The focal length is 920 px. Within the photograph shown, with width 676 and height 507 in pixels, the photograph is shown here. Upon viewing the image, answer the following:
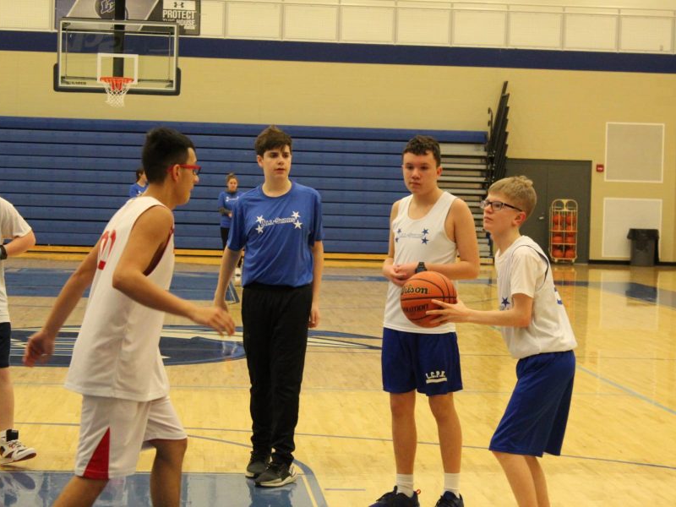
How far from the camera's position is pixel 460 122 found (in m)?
21.3

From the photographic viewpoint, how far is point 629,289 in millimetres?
15853

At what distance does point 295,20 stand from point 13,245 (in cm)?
1619

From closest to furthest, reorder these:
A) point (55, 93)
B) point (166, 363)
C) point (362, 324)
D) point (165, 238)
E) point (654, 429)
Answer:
point (165, 238) → point (654, 429) → point (166, 363) → point (362, 324) → point (55, 93)

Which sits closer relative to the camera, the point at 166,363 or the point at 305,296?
the point at 305,296

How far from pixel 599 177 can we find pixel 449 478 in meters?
18.4

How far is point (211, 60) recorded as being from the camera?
67.1 ft

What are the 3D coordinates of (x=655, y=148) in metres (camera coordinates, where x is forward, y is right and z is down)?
(21.74, 7.51, -2.49)

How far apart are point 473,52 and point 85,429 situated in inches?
746

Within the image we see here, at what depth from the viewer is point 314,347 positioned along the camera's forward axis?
364 inches

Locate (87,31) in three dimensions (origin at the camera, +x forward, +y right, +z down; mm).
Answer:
(13651, -3715, -3289)

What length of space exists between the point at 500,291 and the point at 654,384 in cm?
437

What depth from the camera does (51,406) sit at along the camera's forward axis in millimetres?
6349

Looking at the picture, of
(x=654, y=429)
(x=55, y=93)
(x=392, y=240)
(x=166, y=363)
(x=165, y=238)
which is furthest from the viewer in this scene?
(x=55, y=93)

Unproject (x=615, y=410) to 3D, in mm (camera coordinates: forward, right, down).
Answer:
(6686, 2019, 1140)

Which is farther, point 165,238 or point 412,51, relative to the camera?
point 412,51

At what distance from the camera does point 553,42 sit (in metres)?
21.2

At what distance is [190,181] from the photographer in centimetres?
344

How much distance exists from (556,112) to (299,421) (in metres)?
16.8

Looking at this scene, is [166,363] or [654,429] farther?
[166,363]

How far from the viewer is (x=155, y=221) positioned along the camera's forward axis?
3.15 metres

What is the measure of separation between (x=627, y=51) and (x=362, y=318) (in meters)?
13.0

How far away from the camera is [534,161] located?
70.5 ft
